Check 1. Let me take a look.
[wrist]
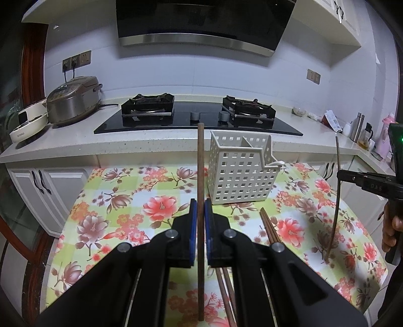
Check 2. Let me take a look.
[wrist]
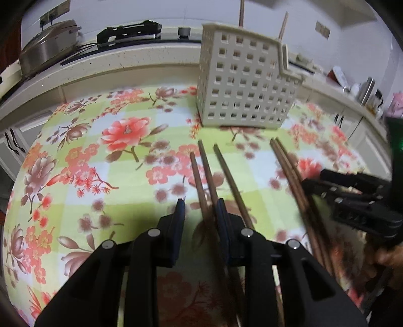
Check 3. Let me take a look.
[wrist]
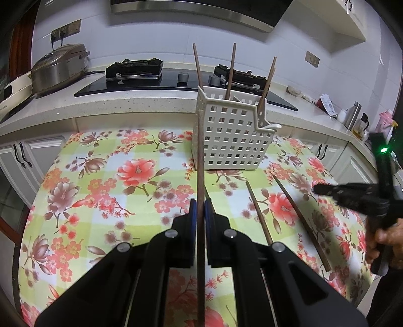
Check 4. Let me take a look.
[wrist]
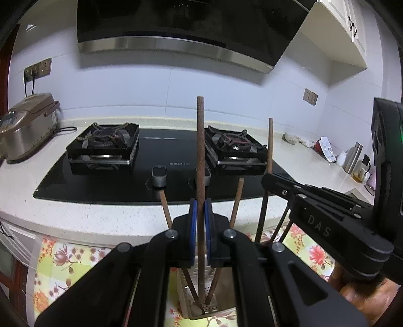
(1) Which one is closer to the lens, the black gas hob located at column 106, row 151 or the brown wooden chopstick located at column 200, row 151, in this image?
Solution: the brown wooden chopstick
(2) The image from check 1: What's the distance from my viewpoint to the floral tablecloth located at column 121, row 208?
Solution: 12.1 in
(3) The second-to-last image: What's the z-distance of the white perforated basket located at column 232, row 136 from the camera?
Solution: 10.3 in
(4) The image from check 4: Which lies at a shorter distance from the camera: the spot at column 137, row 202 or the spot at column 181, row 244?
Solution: the spot at column 181, row 244
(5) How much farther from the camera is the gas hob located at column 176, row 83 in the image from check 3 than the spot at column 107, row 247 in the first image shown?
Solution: 8.2 in
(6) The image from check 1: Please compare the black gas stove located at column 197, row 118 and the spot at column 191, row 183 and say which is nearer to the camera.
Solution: the spot at column 191, row 183
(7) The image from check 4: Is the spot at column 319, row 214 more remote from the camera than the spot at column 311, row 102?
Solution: no
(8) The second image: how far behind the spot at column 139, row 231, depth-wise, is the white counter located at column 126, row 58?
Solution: 4.0 in
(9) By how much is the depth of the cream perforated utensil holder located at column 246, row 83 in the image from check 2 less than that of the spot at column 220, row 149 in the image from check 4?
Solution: 11.7 in
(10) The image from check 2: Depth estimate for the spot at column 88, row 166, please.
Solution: 6.3 in
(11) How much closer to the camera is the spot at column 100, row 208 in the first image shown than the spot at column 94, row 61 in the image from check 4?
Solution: 6.8 in
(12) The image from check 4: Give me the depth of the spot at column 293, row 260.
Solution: 2.1 in
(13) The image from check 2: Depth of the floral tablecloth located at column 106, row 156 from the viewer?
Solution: 6.8 in
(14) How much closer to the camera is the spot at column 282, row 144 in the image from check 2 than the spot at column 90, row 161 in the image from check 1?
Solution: 7.4 in
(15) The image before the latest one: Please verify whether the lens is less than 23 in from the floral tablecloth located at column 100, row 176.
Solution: yes
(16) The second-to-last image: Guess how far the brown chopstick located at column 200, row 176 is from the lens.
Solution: 6.0 in
